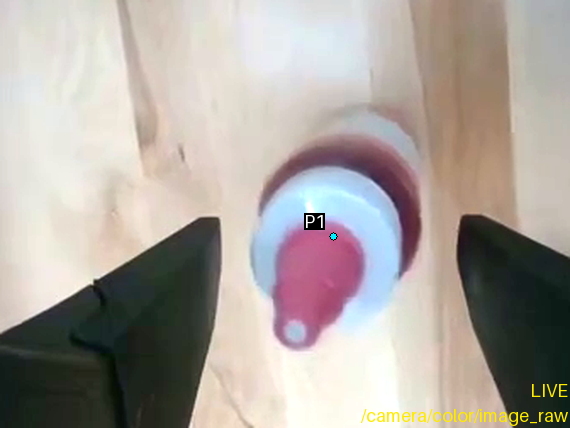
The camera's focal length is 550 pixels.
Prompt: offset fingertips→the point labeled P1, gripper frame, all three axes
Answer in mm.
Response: 3 mm to the left / 8 mm up / 12 mm back

